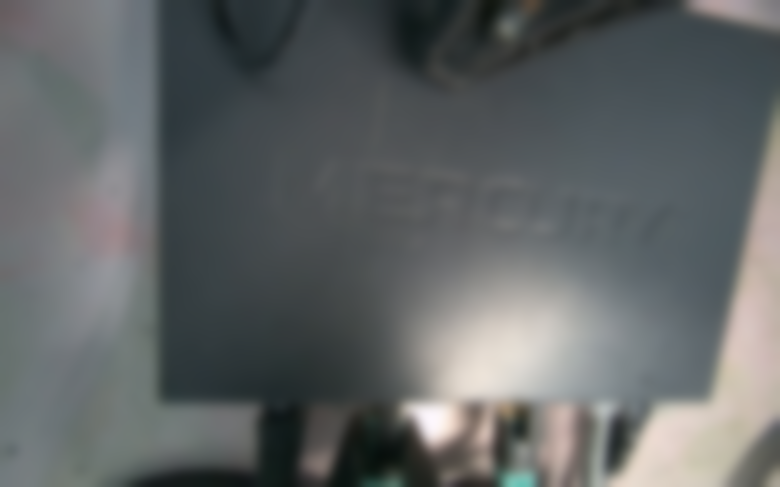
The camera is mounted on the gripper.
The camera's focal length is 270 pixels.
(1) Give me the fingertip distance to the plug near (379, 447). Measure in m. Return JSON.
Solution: {"result_m": 0.014}
